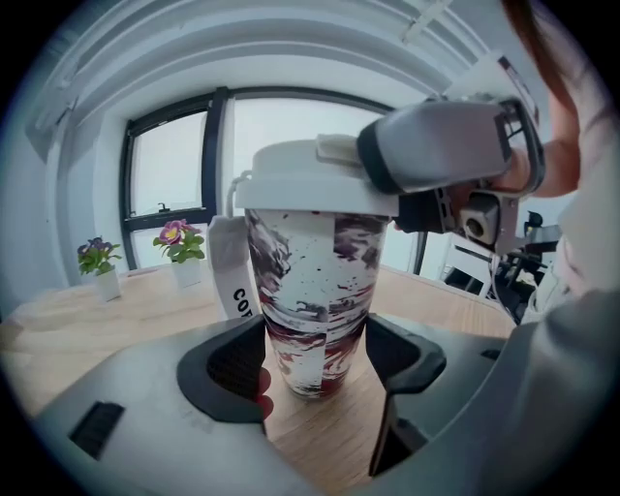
Query: Where in the image can you see any cup?
Result: x=315, y=292
Query: Range to the point at x=277, y=269? Use a full sentence.
Result: The image puts the point at x=277, y=269 at a depth of 2.7 in.
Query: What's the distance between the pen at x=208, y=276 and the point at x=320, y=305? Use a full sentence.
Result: I can't find the pen in this picture.
